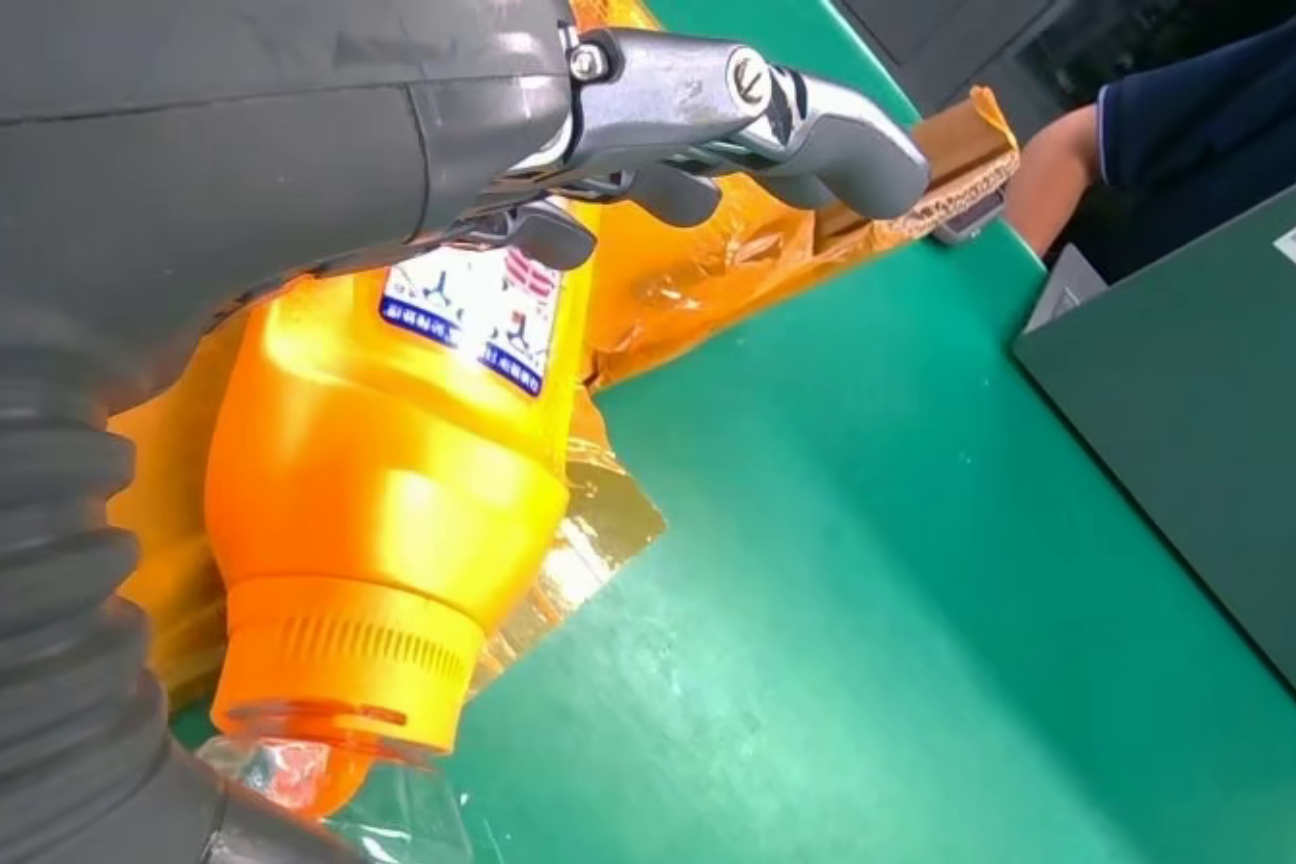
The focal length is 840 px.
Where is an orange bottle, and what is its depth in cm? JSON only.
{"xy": [388, 452], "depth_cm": 14.6}
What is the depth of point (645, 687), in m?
0.223
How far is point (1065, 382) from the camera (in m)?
0.428
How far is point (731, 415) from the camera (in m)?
0.289
